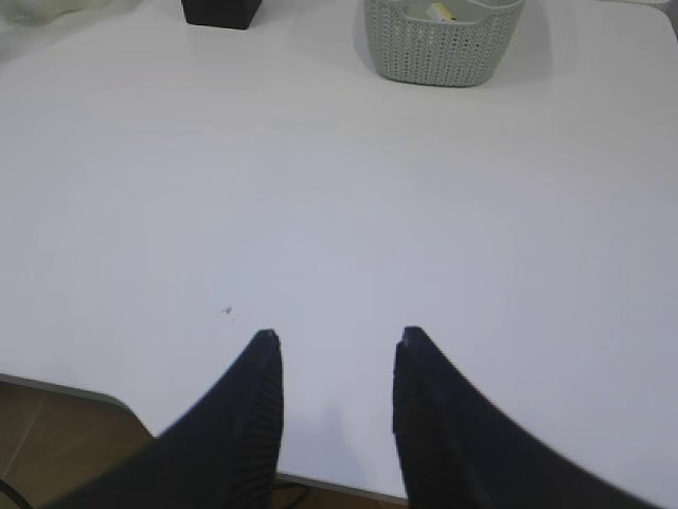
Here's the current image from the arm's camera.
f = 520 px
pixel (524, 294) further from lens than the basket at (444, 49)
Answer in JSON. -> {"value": false}
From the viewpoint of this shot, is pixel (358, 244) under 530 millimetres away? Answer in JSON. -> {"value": true}
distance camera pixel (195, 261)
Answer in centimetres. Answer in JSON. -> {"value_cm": 39.8}
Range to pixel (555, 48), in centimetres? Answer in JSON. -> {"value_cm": 56.8}
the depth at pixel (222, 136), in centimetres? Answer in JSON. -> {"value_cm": 48.5}
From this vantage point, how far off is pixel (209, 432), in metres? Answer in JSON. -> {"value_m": 0.077}
